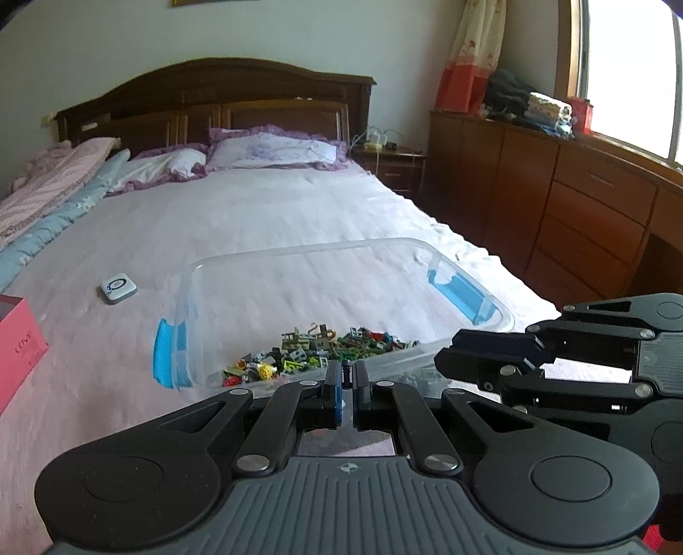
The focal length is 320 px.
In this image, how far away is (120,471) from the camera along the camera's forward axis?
46 millimetres

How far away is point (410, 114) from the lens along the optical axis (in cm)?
195.2

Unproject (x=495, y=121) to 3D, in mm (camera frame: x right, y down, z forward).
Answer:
(796, -927, 1427)

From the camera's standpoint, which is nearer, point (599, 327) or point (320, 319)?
point (599, 327)

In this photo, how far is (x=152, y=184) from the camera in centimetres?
120.4

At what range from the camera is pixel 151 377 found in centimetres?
33.2

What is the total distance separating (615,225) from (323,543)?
136.1cm

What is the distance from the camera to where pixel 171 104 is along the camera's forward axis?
144.8 centimetres

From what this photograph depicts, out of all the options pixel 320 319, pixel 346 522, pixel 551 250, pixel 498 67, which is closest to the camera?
pixel 346 522

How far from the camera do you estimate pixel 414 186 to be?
1.887 meters

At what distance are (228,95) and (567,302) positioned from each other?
6.929ft

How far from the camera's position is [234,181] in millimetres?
1194

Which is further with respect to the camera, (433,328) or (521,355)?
(433,328)

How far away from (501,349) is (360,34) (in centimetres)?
220.2

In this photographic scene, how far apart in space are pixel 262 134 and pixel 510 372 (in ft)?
5.898

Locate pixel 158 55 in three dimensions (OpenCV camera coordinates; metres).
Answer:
(-1.157, -1.432, 1.262)

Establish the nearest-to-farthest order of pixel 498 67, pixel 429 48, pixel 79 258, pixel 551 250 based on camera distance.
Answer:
pixel 79 258 < pixel 551 250 < pixel 498 67 < pixel 429 48

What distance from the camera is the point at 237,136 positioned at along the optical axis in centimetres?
154.8

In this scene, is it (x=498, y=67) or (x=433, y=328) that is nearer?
(x=433, y=328)

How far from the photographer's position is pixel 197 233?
0.729 meters

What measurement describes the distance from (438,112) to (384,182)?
28.35 inches

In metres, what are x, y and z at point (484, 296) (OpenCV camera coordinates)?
(0.131, 0.004, 0.293)

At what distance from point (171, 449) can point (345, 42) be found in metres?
2.218
